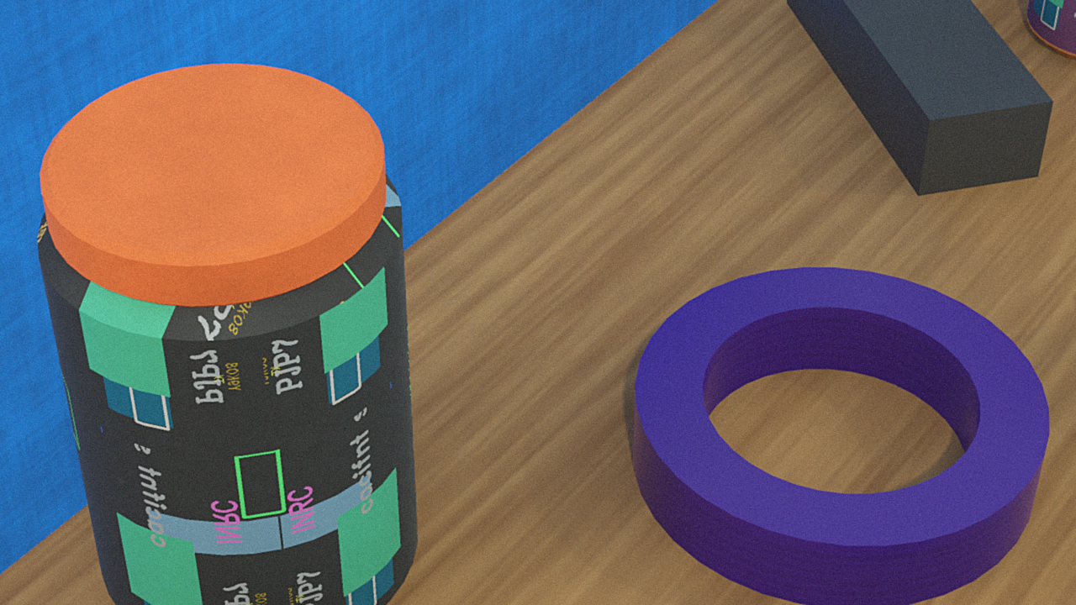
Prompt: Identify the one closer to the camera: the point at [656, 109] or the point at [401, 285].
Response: the point at [401, 285]

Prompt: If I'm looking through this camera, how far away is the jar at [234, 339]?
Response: 0.43 m

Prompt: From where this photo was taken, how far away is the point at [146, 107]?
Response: 0.47 m

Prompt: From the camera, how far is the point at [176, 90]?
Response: 0.47 m

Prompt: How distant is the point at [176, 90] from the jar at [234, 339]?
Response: 0.07 m

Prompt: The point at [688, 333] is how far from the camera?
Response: 0.57 m

